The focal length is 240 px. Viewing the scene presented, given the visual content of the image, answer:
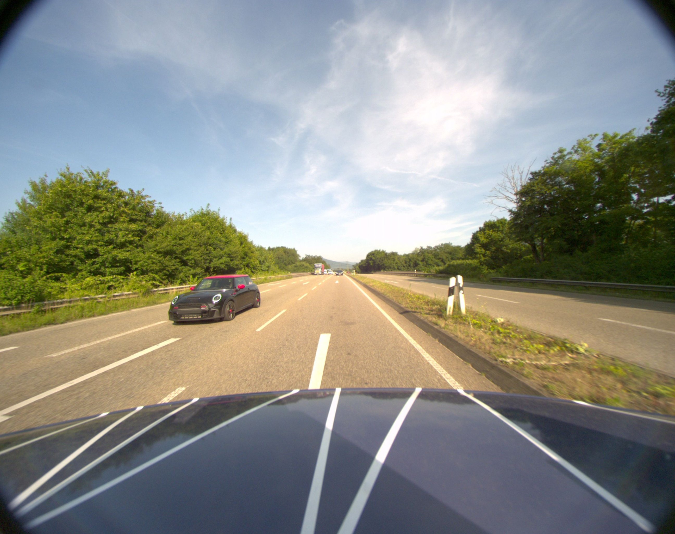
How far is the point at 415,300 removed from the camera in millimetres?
9496

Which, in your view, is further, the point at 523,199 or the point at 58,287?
the point at 523,199

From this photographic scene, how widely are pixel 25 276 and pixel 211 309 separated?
13137 millimetres

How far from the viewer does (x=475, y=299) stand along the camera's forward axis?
11398 millimetres

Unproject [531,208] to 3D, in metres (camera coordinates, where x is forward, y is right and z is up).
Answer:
(23.53, 19.13, 6.08)

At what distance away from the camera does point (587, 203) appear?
752 inches

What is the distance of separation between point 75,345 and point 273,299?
834 cm

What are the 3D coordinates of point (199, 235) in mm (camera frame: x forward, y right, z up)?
(22034, -12938, 3142)

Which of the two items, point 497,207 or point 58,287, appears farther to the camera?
point 497,207

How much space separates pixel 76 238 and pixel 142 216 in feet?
13.9

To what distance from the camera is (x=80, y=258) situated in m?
12.9

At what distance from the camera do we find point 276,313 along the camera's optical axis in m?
9.28

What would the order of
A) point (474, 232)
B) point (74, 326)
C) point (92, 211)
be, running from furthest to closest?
point (474, 232)
point (92, 211)
point (74, 326)

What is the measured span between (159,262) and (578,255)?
31470 mm

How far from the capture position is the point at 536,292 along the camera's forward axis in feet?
51.0

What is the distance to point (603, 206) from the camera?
67.0 feet

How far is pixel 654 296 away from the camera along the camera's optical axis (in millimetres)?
11741

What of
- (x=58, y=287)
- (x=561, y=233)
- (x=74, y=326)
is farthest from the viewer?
(x=561, y=233)

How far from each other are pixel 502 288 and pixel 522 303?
1015 cm

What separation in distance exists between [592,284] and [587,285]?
36 centimetres

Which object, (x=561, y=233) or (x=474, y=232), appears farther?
(x=474, y=232)

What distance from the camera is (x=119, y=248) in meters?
14.8

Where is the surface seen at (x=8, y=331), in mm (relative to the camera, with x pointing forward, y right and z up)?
(6818, -9488, -1782)
